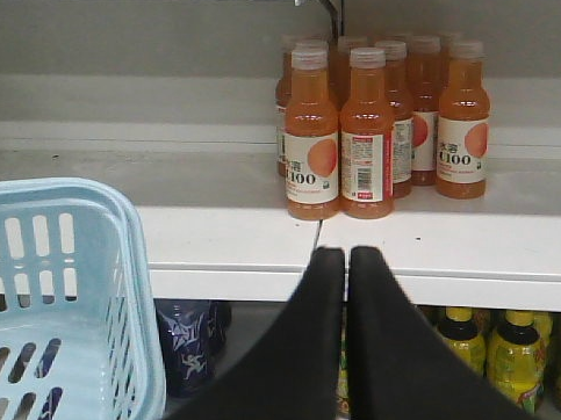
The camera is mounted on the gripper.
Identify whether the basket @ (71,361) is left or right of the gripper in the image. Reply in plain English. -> Looks like left.
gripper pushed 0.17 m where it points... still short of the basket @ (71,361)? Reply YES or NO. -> YES
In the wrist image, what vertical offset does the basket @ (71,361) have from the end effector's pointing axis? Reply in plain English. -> It's 0.229 m down.
